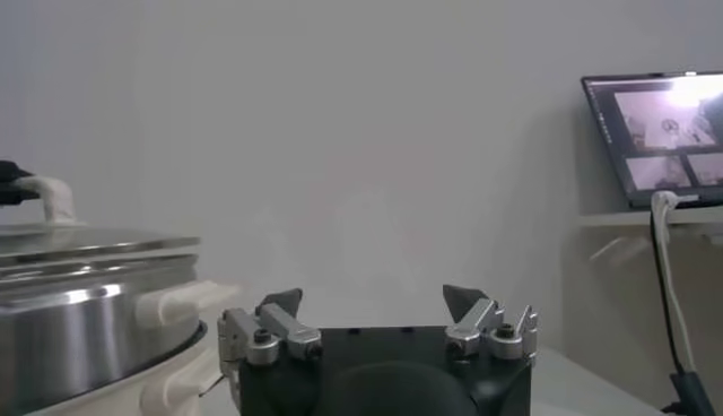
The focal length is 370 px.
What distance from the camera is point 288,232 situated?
2.091 feet

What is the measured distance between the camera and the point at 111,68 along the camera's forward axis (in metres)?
0.623

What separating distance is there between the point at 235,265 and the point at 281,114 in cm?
26.9

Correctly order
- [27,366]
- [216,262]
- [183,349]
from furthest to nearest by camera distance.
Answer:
[216,262] → [183,349] → [27,366]

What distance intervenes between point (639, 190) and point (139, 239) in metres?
0.682

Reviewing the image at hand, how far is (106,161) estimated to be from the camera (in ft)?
2.029

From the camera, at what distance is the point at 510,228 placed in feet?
2.175

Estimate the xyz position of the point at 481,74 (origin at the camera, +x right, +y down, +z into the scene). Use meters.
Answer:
(0.214, -0.255, 0.672)

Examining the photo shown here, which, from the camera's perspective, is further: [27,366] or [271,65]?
[271,65]

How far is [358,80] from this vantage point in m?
0.653

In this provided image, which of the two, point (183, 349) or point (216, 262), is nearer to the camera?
point (183, 349)

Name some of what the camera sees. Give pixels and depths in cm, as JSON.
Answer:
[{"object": "pot wall", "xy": [92, 329], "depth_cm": 23.2}, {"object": "lid", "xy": [79, 245], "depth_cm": 23.6}]

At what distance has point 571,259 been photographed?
66.7 centimetres

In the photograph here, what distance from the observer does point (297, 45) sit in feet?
2.123

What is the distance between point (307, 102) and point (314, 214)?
0.638 feet

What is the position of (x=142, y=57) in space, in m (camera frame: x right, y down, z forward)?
(-0.376, -0.268, 0.627)

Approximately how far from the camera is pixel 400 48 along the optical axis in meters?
0.661

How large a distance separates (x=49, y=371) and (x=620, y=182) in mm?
723
